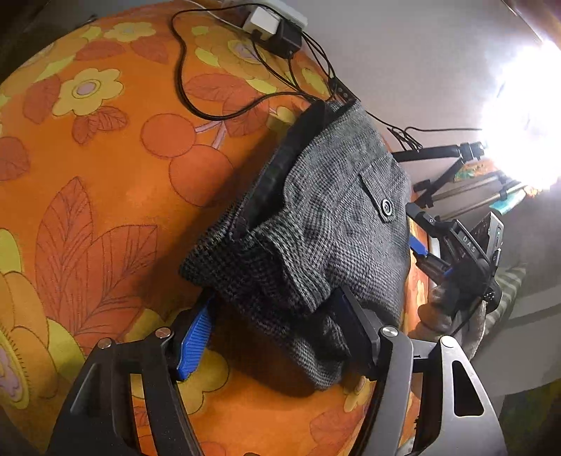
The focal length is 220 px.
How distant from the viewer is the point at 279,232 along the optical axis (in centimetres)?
10.0

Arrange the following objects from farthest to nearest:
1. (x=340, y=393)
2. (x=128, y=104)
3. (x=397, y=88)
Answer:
(x=397, y=88) > (x=340, y=393) > (x=128, y=104)

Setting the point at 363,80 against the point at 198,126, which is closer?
the point at 198,126

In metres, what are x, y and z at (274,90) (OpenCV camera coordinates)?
(-0.002, -0.168, 0.214)

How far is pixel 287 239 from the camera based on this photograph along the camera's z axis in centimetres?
10.1

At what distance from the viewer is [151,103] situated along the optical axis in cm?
12.4

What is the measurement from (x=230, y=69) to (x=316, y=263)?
22.0 cm

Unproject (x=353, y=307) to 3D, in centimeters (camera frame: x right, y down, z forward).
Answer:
(3.6, 3.4, 9.2)

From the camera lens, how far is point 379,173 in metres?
0.198

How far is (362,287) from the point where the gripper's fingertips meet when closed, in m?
0.058

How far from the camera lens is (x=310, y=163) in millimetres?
140

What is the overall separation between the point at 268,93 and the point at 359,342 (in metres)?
0.243

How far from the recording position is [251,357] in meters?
0.123

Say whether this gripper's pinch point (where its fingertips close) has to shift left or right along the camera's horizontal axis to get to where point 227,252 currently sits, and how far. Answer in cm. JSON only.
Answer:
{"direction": "left", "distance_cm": 2.2}

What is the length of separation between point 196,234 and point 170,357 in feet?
0.252

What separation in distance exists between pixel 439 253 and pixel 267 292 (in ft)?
1.706

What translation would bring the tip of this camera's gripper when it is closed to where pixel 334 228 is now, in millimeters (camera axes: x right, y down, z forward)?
(37, -38, 3)

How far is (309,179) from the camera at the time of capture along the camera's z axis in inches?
5.40

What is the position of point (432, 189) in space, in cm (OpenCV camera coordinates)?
(27.5, -7.7, 30.2)

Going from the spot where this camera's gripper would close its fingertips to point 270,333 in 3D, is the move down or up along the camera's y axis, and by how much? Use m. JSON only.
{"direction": "down", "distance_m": 0.019}

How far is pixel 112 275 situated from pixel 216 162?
0.337ft

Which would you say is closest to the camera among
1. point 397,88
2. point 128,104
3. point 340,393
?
point 128,104

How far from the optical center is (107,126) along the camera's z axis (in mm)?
100

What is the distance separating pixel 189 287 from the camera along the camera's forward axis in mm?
114

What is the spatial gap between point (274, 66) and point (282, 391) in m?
0.360

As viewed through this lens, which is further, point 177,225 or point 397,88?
point 397,88
